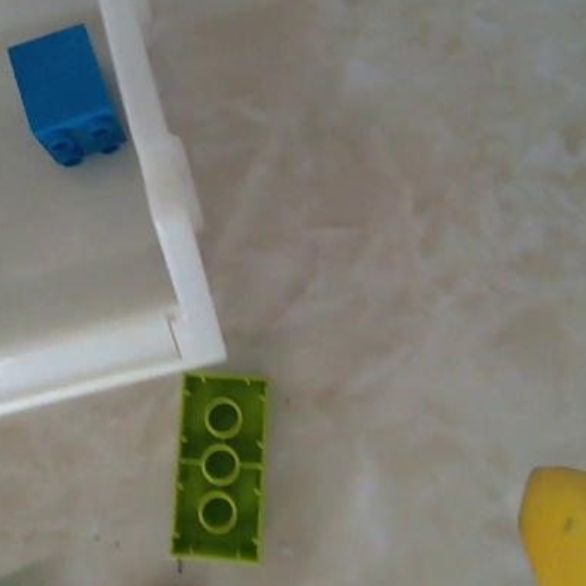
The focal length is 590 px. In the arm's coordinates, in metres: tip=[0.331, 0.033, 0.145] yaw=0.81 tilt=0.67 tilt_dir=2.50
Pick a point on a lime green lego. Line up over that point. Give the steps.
Lime green lego: at (218, 467)
Where the gripper would land: (259, 447)
Error right in the picture ≈ -0.015 m
Error up in the picture ≈ -0.007 m
Picture right, in the arm's axes = (cos(yaw), sin(yaw)) = (cos(0.81), sin(0.81)) = (0.689, 0.724)
Picture up, in the arm's axes = (-sin(yaw), cos(yaw)) = (-0.724, 0.689)
Move = error right * picture right + error up * picture up = -0.015 * (0.689, 0.724) + (-0.007) * (-0.724, 0.689) = (-0.005, -0.016) m
New position = tip + move = (0.331, 0.033) + (-0.005, -0.016) = (0.326, 0.017) m
Length of the move = sqrt((-0.005)^2 + (-0.016)^2) = 0.017 m
Lined up before the move (within 0.02 m)? 0.017 < 0.02, so yes
